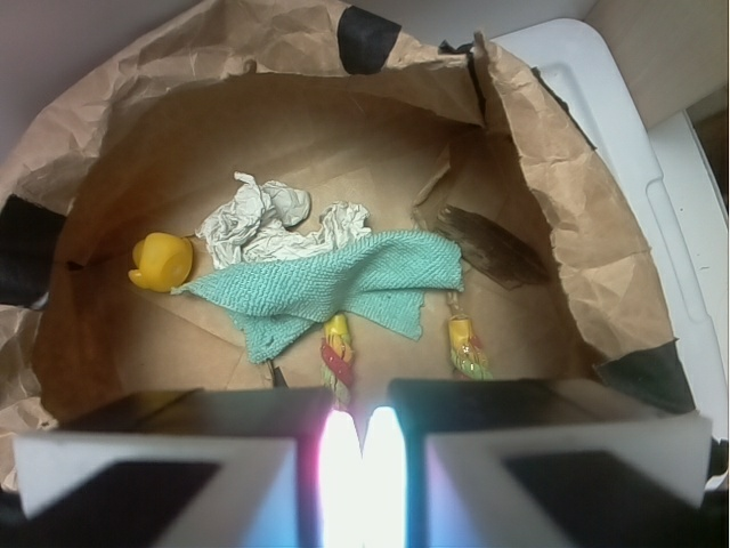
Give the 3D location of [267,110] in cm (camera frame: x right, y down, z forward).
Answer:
(-4.0, -8.6, 18.9)

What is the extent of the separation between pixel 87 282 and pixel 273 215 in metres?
0.12

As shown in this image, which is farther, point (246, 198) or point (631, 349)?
point (246, 198)

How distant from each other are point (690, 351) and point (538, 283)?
0.10 meters

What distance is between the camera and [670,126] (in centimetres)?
19.9

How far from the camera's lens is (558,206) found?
10.2 centimetres

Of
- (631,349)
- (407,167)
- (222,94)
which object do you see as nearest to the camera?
(631,349)

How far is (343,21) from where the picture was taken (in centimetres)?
10.6

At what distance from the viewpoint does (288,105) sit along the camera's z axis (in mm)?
190

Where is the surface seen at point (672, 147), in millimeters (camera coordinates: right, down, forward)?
(188, -76, 199)

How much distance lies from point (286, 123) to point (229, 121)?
30mm

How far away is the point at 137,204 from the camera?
7.99 inches

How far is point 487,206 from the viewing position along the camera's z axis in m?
0.20

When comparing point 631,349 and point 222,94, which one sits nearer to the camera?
point 631,349

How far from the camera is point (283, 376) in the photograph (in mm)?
209

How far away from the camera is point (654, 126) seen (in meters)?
0.19

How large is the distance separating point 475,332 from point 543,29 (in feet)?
0.58

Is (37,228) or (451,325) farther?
(451,325)

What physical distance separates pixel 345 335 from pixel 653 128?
207 millimetres

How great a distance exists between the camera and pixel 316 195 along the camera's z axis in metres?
0.21

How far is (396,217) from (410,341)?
6.9cm

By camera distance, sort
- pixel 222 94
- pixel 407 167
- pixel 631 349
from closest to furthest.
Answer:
pixel 631 349
pixel 222 94
pixel 407 167

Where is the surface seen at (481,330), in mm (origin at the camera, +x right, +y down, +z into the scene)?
(73, 28, 204)
